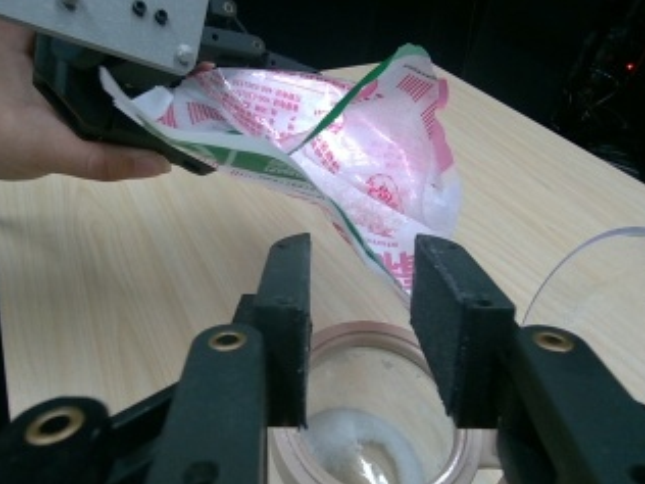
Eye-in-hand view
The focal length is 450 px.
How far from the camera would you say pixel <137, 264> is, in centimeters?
The camera is 33.0 centimeters from pixel <137, 264>.

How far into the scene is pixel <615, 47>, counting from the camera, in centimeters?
Estimated at 166.2 centimeters.

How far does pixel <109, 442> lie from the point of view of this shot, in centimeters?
Roughly 6.0 centimeters from the viewpoint.

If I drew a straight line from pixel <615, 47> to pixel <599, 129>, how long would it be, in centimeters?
Estimated: 30.3 centimeters.

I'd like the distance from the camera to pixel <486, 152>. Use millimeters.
Depth: 502 millimeters.

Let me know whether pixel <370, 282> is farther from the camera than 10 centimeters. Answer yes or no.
Yes

